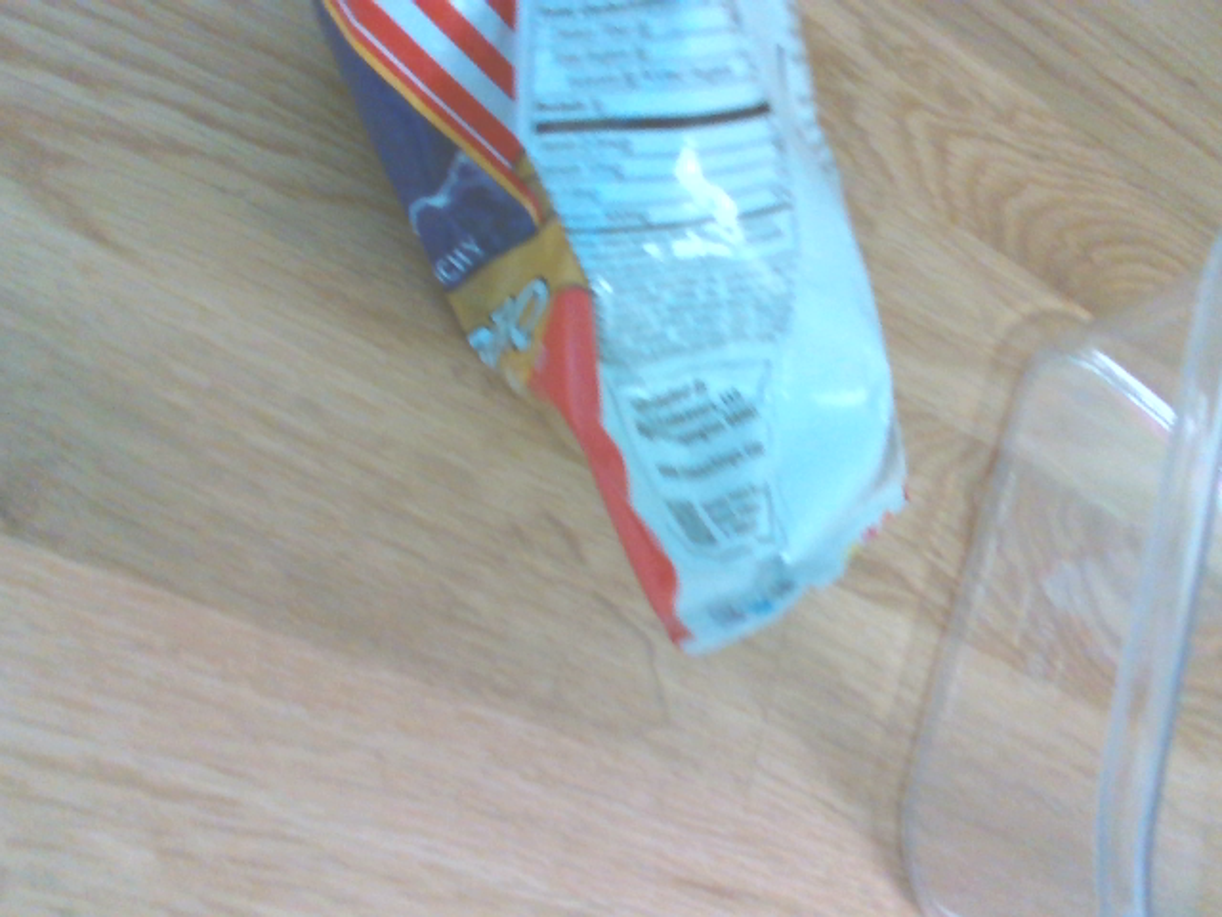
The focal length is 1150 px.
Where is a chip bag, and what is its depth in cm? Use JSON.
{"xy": [667, 323], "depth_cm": 20.5}
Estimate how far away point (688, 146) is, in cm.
20.4
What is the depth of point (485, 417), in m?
0.243
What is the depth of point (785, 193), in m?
0.215
